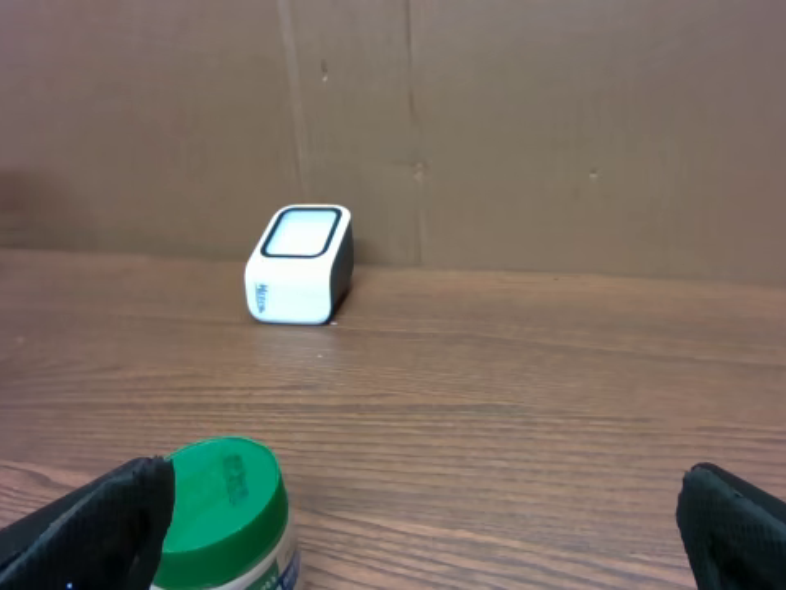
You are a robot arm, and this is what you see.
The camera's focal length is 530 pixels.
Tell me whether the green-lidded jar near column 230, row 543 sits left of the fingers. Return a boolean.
True
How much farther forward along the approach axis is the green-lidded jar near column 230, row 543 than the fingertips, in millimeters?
About 79 mm
